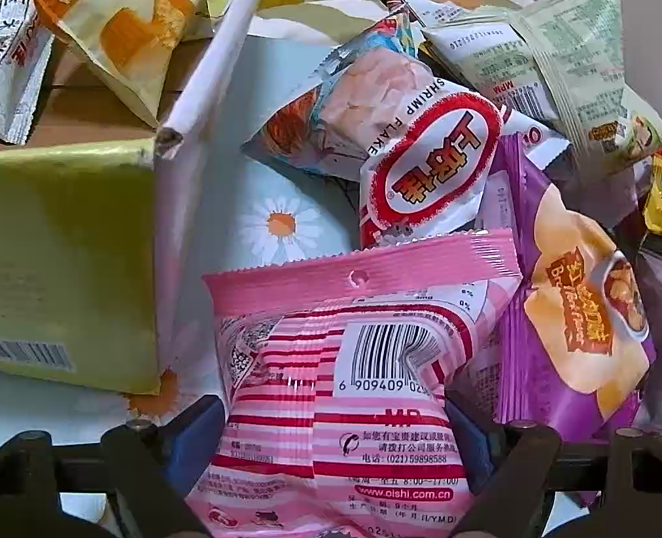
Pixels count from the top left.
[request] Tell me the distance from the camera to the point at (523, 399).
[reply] 14.7 cm
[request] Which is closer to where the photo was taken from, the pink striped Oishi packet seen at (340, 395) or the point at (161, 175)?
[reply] the point at (161, 175)
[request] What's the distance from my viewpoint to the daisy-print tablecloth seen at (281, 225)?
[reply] 23.7 cm
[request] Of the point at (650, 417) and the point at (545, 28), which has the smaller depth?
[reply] the point at (650, 417)
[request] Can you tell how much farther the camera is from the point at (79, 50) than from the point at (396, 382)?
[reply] 7.9 cm
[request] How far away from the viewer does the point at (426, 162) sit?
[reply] 20.3 cm
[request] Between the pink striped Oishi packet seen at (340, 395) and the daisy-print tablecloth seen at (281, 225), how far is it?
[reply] 12.5 cm
